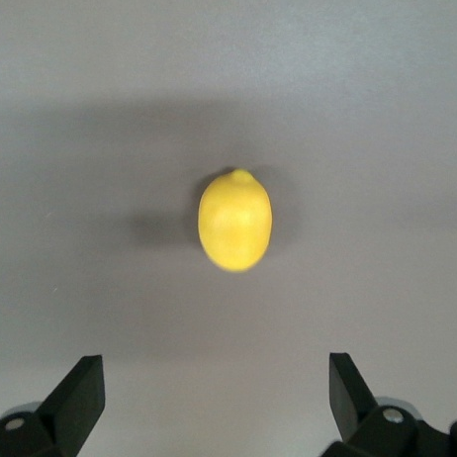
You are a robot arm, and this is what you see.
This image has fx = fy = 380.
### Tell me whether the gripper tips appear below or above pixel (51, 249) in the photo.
below

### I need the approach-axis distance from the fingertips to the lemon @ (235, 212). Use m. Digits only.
0.152

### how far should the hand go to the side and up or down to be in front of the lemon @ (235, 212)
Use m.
0.007 right, then 0.050 up

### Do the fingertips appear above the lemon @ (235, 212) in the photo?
no

